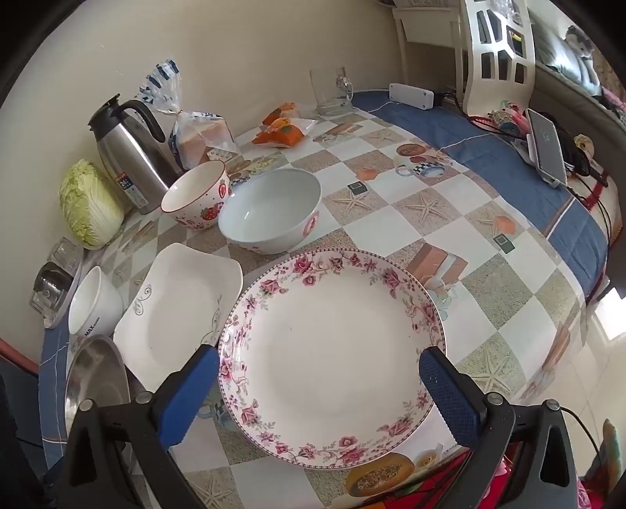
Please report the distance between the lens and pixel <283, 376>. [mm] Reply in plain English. Roughly 185 mm from the viewpoint.
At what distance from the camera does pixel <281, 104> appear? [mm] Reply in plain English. About 500 mm from the camera.
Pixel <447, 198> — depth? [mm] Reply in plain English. 255 mm, roughly.
